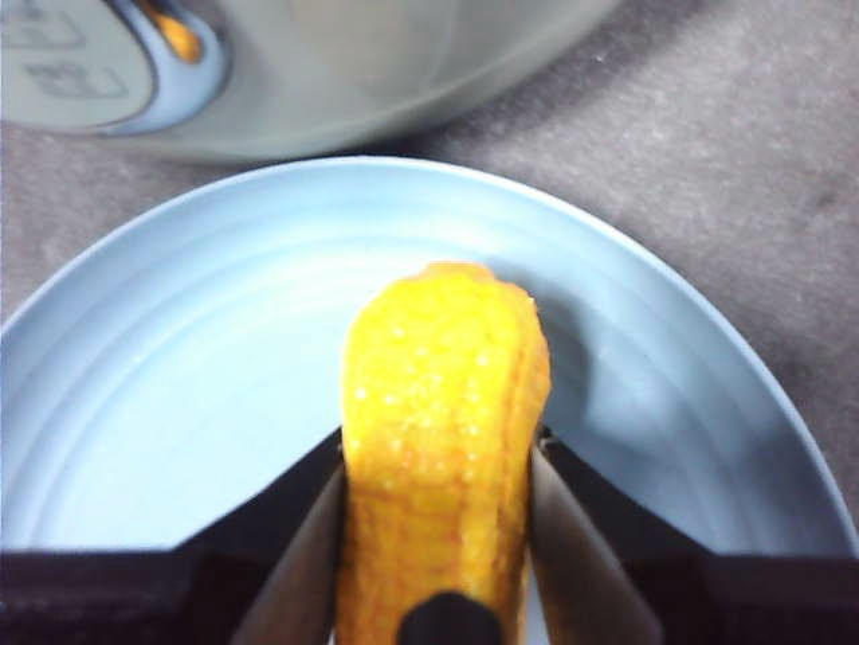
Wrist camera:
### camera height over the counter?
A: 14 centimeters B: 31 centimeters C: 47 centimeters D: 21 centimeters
A

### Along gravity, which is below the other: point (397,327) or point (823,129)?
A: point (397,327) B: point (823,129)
B

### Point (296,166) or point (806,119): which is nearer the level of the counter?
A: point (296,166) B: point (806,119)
B

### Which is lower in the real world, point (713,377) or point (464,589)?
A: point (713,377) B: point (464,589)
A

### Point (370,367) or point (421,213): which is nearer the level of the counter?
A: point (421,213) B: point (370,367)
A

